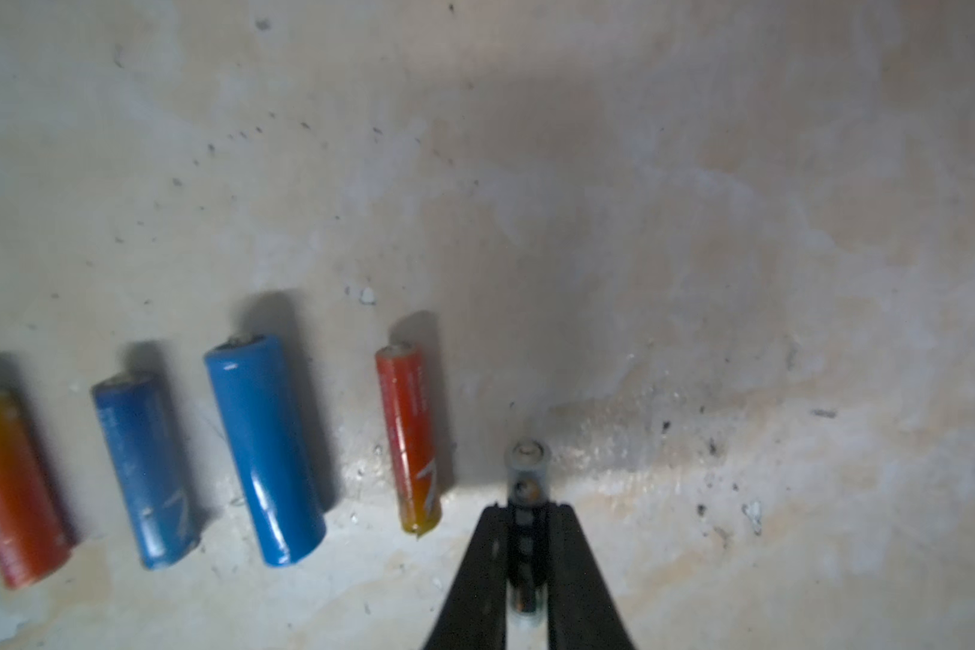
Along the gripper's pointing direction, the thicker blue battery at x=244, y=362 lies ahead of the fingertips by 6 mm.
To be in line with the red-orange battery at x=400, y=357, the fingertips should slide 25 mm to the left.
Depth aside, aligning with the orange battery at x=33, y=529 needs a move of 106 mm to the left and 5 mm up.
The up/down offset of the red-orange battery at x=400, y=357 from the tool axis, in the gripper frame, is 37 mm up.
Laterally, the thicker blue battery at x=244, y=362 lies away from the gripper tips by 55 mm to the left.
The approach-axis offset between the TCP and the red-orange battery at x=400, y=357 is 12 mm.
